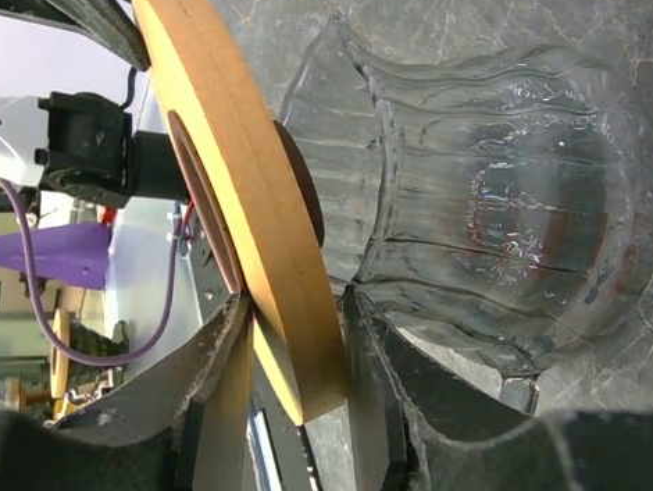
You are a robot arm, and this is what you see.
**Question:** Determine the left-right offset of the tan disc at (202, 81) from the fingertips. No need to be exact.
**Answer:** 2 cm left

**Question:** gripper pushed 4 cm where it points... still short of the tan disc at (202, 81)? (Y/N)
**Answer:** N

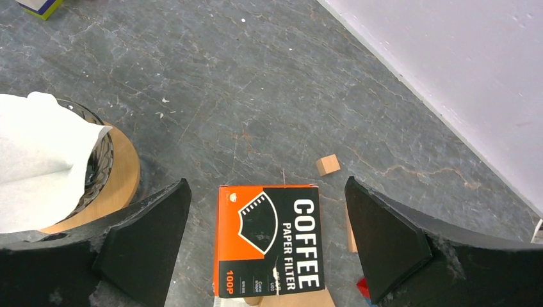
**Question:** Determine the left-right offset of the small tan block at (326, 163) from the fingertips. No need to be exact.
**Answer:** 9 cm right

**Question:** gripper pushed 30 cm where it points... still short of the small tan block at (326, 163)? (Y/N)
**Answer:** N

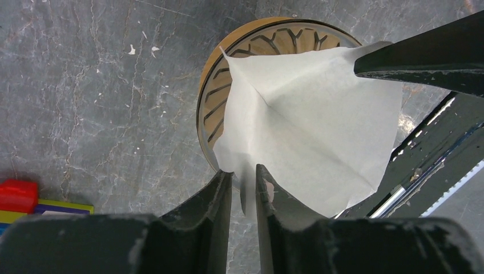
**Question:** Determine the left-right offset of the thin white paper coffee filter at (311, 116) from the fingertips. No need to be exact.
**Answer:** 5 cm right

**Question:** gripper pushed 2 cm where it points... still short of the thin white paper coffee filter at (311, 116)? (Y/N)
**Answer:** Y

